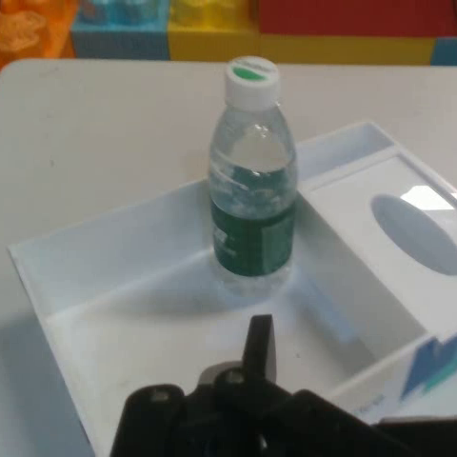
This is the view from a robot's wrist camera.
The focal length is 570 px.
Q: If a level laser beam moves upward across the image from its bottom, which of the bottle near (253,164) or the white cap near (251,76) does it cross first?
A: The bottle.
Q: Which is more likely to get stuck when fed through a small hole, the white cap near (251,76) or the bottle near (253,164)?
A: The bottle.
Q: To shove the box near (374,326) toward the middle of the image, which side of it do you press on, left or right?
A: Right.
